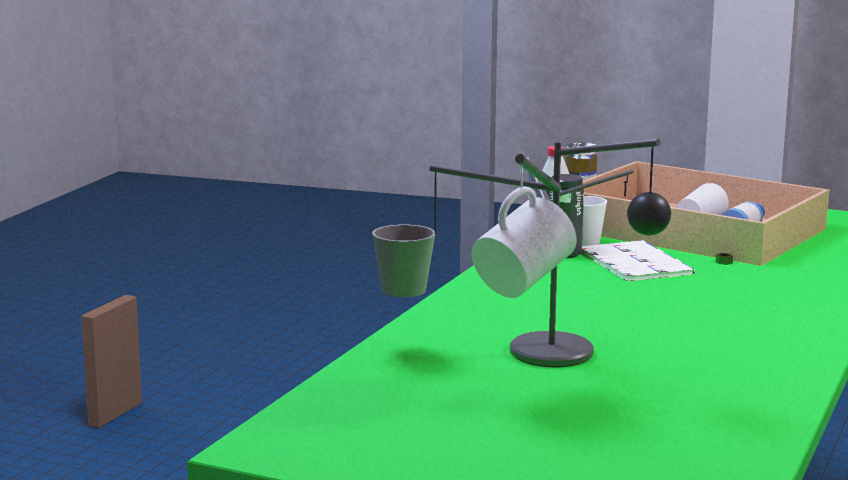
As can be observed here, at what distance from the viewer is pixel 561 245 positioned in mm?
1831

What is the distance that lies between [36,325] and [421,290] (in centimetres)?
243.2

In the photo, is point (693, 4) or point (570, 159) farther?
point (693, 4)

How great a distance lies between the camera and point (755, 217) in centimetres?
259.5

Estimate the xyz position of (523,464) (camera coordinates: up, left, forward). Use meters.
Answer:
(-0.260, -0.115, 1.650)

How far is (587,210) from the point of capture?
98.12 inches

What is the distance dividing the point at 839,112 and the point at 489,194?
5.462 feet

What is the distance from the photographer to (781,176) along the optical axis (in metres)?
4.305

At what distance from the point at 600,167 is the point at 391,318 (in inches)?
59.21

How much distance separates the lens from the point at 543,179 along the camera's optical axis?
1.879 m

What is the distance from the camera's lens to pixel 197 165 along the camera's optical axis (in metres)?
5.932

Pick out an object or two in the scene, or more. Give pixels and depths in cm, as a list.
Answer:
- cup (706,200): 262.5 cm
- mug (523,244): 179.4 cm

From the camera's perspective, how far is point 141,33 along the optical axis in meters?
5.854

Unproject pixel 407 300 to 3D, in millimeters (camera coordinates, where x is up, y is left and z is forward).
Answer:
(-186, 51, 4379)

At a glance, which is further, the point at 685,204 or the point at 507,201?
the point at 685,204

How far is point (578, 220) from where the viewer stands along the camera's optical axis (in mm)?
2443

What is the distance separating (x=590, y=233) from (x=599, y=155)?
2.926m

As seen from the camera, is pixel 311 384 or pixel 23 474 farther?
pixel 23 474
